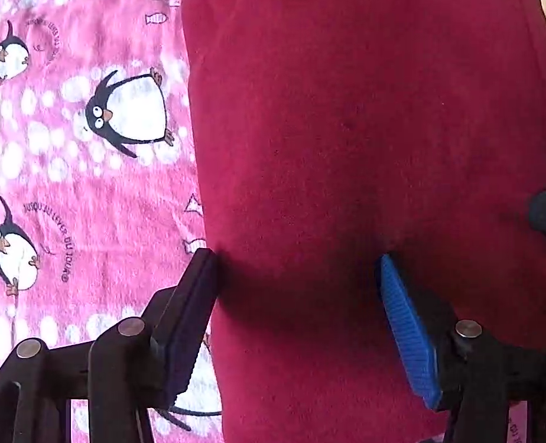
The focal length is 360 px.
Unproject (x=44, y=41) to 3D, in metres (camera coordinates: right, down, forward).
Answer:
(-0.159, -0.115, 0.189)

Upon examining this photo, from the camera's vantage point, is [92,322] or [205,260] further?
[92,322]

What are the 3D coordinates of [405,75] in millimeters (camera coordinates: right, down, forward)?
(50, -54, 122)

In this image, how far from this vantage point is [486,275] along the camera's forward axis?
0.124 metres

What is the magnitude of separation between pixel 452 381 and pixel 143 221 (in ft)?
0.525

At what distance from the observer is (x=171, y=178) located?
0.185 m

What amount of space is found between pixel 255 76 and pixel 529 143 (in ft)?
0.388

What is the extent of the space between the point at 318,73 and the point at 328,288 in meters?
0.074

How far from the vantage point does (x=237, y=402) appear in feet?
0.387

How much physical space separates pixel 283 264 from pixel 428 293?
4.6 centimetres

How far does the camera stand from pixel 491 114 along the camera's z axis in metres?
0.123

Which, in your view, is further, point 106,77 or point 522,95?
point 106,77

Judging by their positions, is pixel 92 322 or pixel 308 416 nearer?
pixel 308 416

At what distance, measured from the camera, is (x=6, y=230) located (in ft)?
0.589

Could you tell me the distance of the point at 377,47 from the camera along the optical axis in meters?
0.122

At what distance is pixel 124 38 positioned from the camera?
187mm

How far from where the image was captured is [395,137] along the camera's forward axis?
12.0cm

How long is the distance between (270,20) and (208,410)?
16.6 centimetres

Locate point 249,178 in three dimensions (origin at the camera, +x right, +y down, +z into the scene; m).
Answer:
(-0.008, -0.015, 0.122)

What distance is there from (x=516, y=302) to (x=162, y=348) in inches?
5.23

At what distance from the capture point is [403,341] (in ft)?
0.297
